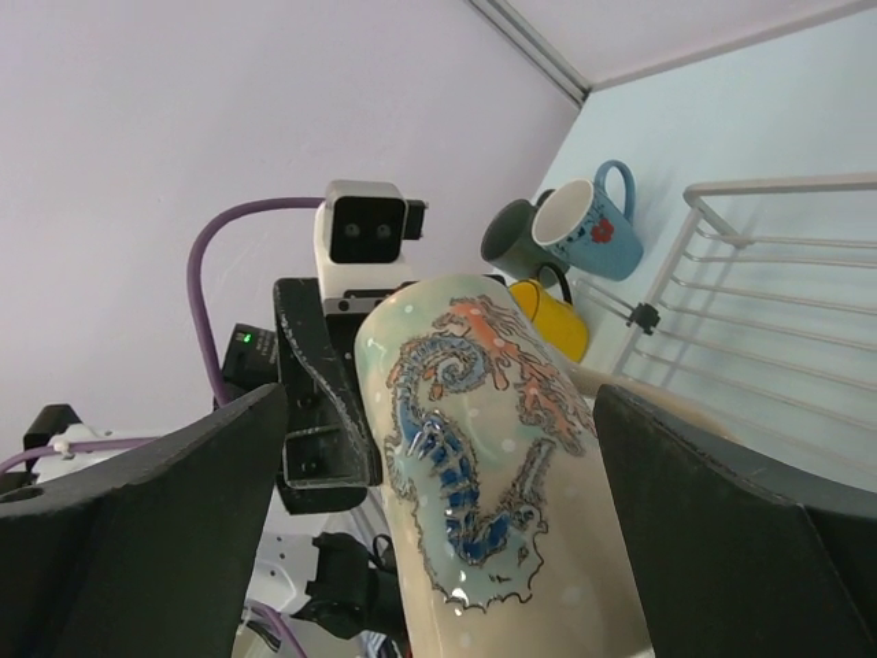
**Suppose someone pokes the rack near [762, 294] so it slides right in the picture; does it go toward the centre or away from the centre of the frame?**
away from the centre

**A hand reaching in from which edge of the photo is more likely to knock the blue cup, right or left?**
right

